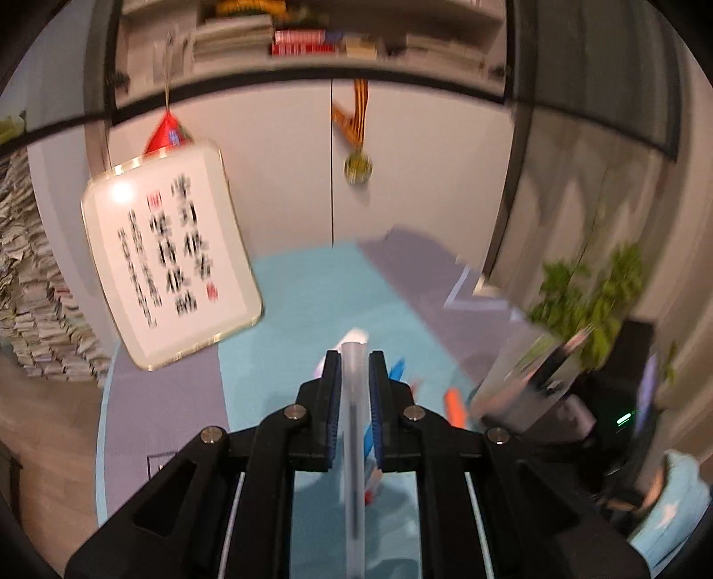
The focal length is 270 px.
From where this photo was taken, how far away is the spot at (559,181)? Along the camera's viewing axis, the spot at (559,181) is 59.6 cm out.
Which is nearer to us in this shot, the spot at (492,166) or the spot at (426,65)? From the camera's viewpoint, the closer of the spot at (492,166) and the spot at (426,65) is the spot at (426,65).
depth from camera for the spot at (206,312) The z-distance from the camera to the spot at (206,312) is 29.2 cm.
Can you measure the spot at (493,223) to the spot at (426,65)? The estimated distance from the spot at (426,65) to the spot at (493,223) is 54.3 cm.
